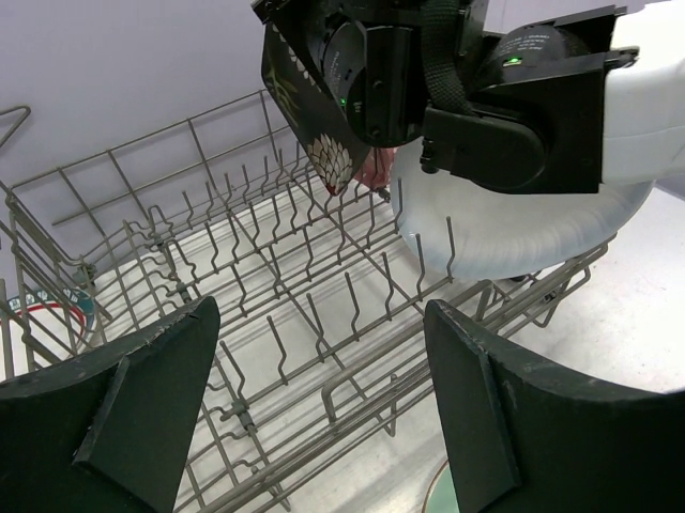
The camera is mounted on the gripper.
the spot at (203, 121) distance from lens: 57.6 centimetres
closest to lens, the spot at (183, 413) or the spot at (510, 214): the spot at (183, 413)
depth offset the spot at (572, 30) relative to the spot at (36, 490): 12.7 centimetres
